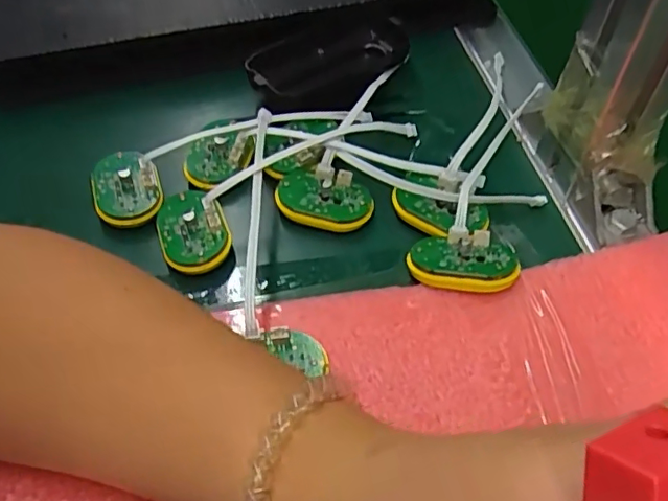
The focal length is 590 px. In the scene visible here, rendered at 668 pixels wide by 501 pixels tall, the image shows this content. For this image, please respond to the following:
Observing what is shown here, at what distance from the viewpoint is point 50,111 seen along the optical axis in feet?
1.35

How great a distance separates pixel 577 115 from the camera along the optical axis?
30.5 centimetres

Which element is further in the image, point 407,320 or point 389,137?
point 389,137

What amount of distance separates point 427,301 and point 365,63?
0.591ft

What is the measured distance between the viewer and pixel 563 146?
1.065ft

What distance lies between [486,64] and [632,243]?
0.17 meters

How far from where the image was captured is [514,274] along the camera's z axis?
287mm

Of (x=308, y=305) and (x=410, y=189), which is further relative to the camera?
(x=410, y=189)

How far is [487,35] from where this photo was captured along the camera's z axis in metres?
0.45

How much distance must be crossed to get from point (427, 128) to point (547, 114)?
76mm

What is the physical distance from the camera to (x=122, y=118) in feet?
1.38

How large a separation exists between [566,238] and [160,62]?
28.5cm

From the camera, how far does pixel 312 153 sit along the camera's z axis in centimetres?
33.6

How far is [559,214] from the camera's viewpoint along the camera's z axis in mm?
338

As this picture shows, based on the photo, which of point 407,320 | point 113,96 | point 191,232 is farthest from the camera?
point 113,96

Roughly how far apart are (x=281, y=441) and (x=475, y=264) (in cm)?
15.0

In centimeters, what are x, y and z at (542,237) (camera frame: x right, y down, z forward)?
(12.1, -0.7, 34.0)

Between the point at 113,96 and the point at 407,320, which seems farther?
the point at 113,96

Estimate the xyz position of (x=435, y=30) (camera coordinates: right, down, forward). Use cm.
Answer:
(7.5, -16.2, 43.2)

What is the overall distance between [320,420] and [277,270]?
0.14 metres

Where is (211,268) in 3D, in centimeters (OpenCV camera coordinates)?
(-6.3, 0.9, 30.4)

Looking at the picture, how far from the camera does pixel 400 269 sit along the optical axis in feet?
1.02

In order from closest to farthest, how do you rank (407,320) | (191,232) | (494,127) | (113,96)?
(407,320)
(191,232)
(494,127)
(113,96)
